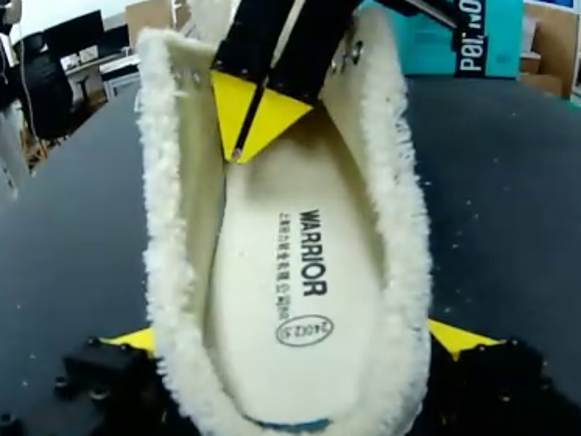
Length of the straight line joining the printed cream insole @ 295,273 and the point at 561,234? Roughly is fine.
Answer: 15 centimeters
Depth to the point at 94,321, please. Roughly is fine.
Answer: 13 centimeters
Give the depth of the printed cream insole @ 295,273 relative to the camera. Roughly is fine.
Answer: 11 centimeters
please estimate depth for the point at 55,137
Roughly is fine.
Answer: 199 centimeters
